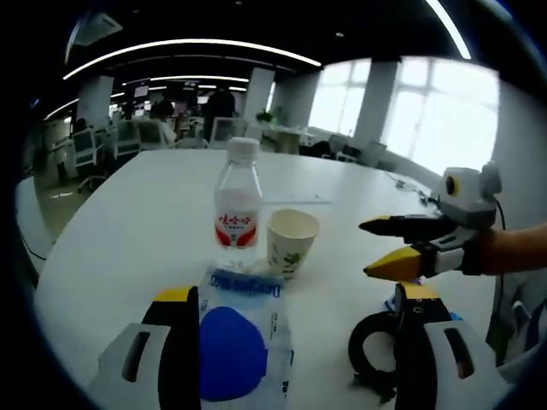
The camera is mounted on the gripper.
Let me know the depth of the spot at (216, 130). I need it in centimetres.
Looks like 177.9 cm.
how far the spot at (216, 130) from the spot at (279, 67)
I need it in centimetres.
They're about 390.3 cm apart.
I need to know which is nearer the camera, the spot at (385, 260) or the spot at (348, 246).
The spot at (385, 260) is nearer the lens.
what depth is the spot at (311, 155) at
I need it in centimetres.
260.9 cm.
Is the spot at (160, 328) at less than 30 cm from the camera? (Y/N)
Y.
